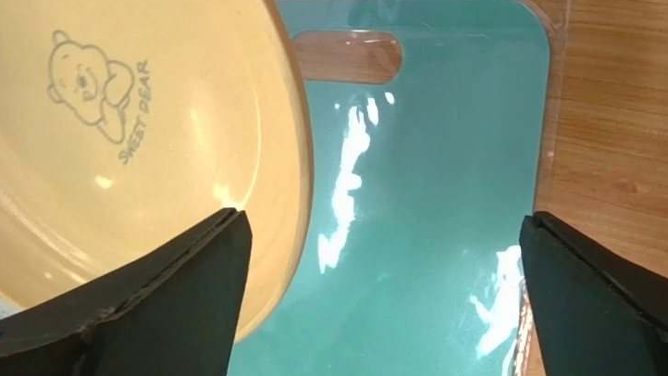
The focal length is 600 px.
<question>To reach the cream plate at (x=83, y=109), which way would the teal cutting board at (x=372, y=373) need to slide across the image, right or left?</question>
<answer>Left</answer>
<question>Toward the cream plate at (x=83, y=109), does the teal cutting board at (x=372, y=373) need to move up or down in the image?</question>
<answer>Up</answer>
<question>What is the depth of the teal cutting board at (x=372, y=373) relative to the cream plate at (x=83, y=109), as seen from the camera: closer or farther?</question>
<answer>Farther</answer>
